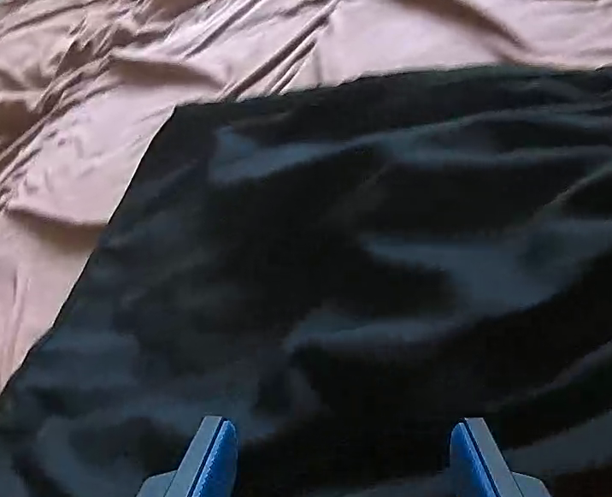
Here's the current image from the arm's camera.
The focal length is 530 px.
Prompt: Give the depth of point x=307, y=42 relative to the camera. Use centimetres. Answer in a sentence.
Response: Point x=307, y=42 is at a depth of 43.7 centimetres.

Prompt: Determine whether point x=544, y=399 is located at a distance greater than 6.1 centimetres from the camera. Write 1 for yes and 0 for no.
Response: 1

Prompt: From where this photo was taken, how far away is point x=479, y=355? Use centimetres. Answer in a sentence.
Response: Along the camera's viewing axis, point x=479, y=355 is 16.3 centimetres out.

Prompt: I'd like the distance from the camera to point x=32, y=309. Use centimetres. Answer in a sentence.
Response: Point x=32, y=309 has a depth from the camera of 40.7 centimetres.

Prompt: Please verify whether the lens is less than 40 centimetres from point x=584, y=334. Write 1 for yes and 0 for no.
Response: 1

